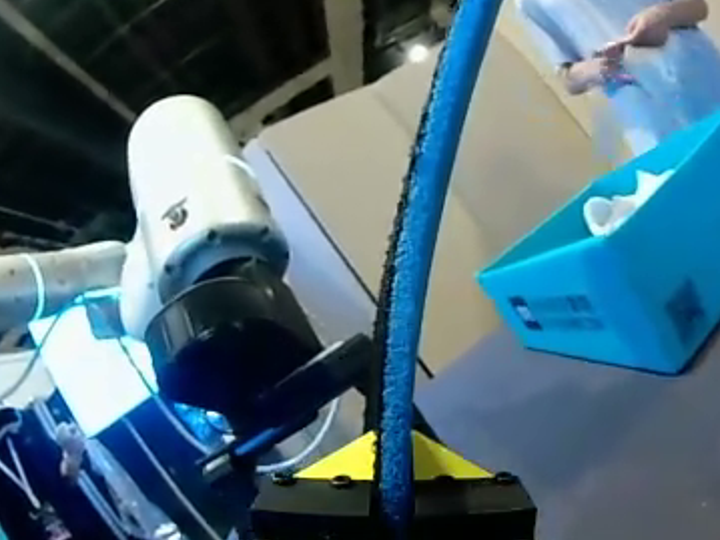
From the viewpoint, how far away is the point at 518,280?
1.608 ft

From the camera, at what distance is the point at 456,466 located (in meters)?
0.09

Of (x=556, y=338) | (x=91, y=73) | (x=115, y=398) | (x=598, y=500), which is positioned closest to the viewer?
(x=598, y=500)

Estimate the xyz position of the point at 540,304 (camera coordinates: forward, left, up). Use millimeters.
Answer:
(469, -214, -40)

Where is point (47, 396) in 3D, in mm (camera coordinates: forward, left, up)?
(2053, 2011, -775)

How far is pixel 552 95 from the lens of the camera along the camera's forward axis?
6.623 feet

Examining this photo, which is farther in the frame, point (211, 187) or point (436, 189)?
point (211, 187)

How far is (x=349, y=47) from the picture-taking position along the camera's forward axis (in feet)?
14.78

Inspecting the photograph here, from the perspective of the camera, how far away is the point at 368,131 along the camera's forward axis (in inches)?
79.04

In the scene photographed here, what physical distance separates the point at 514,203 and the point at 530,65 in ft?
2.78

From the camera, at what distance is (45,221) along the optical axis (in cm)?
392.5

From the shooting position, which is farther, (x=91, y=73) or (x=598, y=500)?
(x=91, y=73)

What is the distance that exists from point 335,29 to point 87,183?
3257 mm

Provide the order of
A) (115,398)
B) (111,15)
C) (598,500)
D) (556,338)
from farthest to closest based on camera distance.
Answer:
(111,15) → (115,398) → (556,338) → (598,500)

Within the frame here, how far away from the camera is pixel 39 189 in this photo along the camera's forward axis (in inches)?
140.78

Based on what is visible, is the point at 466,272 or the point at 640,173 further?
the point at 466,272

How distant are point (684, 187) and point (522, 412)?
30.2cm

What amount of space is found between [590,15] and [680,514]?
110.8cm

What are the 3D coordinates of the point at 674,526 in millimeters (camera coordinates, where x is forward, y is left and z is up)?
(157, -177, -148)

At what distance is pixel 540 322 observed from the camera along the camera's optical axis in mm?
503

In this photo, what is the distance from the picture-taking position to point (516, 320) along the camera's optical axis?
0.58 metres

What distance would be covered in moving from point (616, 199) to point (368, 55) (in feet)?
16.41

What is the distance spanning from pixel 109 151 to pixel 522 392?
4701 millimetres
